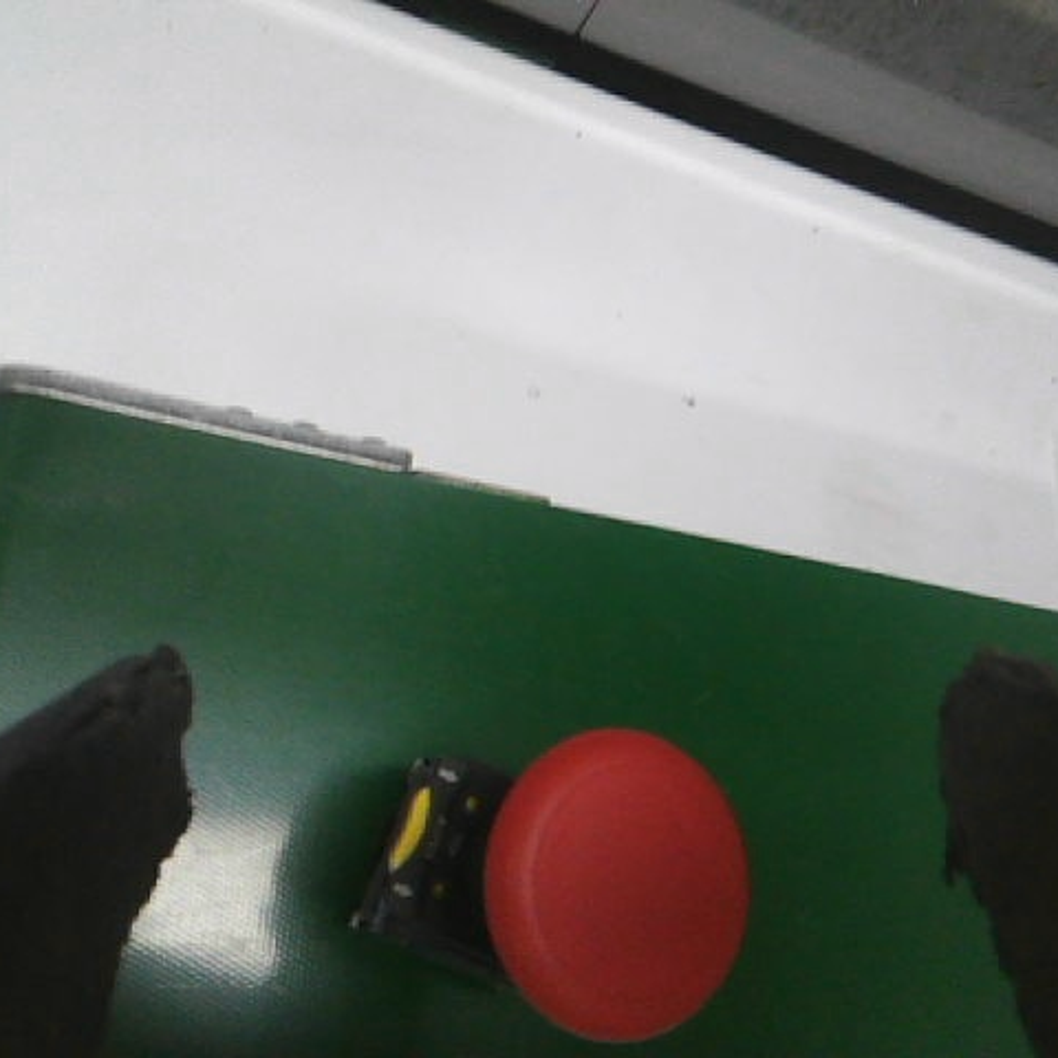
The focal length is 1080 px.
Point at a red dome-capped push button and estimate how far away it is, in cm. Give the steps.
Position in the image: (616, 854)
Edge pixels: (486, 884), (748, 884)
Span in the image = 748 - 486 = 262 px
True span ~ 3.8 cm
Depth = focal length * true span / span in the image = 1080 * 3.8 / 262 = 15.7 cm
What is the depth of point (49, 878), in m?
0.08
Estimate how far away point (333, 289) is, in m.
0.30
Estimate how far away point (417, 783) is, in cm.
19.3
